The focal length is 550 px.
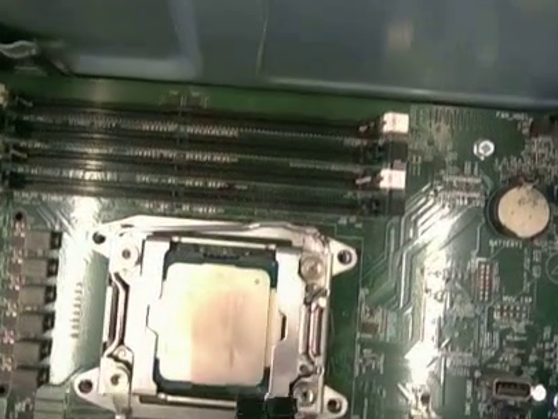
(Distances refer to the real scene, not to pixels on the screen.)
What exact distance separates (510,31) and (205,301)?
130 mm

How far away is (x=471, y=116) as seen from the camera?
22.2 cm

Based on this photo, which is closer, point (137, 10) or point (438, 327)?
point (137, 10)

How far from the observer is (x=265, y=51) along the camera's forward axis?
183 mm

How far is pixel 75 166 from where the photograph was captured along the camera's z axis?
0.20 metres

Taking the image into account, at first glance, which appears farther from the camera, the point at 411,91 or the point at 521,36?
the point at 411,91

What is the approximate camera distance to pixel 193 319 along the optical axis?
0.650 feet

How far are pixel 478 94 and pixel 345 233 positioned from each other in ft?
0.24

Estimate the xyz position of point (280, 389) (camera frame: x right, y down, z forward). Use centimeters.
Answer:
(0.0, 6.5, 19.8)

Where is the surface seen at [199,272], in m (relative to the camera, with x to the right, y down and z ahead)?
(-0.029, 0.023, 0.199)

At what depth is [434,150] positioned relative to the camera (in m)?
0.22

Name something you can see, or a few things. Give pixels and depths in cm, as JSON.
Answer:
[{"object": "cpu", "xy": [214, 321], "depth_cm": 19.8}]

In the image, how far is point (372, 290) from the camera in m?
0.21

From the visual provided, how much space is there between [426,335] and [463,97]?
3.64 inches

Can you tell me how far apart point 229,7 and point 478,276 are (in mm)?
139

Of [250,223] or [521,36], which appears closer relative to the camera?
[521,36]

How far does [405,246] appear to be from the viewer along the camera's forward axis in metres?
0.21

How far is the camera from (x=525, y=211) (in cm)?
21.5
